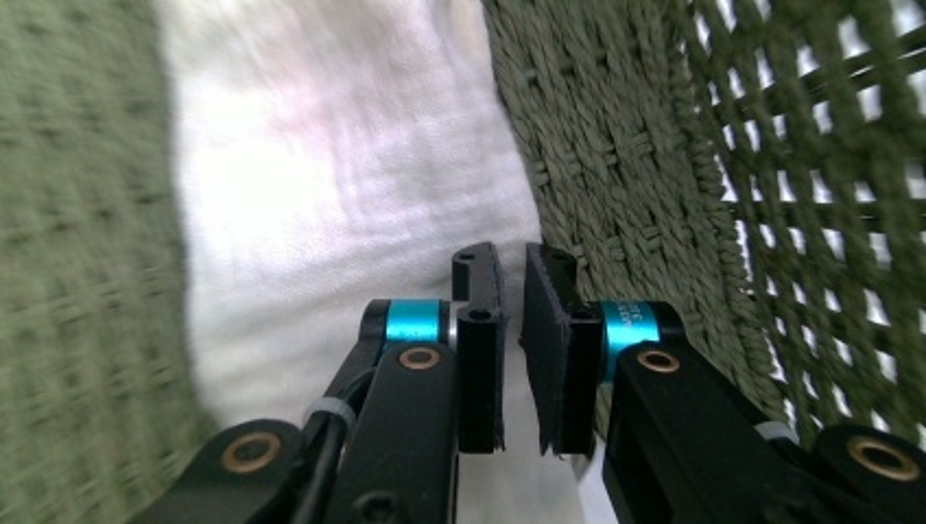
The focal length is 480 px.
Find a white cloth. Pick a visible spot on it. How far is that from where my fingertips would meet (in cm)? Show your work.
Where the fingertips would meet: at (503, 293), depth ≈ 11.4 cm
White cloth: at (348, 169), depth ≈ 12.2 cm
Ahead = object depth - fingertip depth = 12.2 - 11.4 = 0.8 cm
Right of the fingertips ≈ -3.9 cm
Down from the fingertips ≈ -3.1 cm
Distance = sqrt(ahead^2 + right^2 + down^2) = sqrt(0.8^2 + (-3.9)^2 + (-3.1)^2) = 5.0 cm
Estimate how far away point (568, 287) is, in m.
0.087
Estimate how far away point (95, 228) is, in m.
0.115
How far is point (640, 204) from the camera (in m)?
0.128
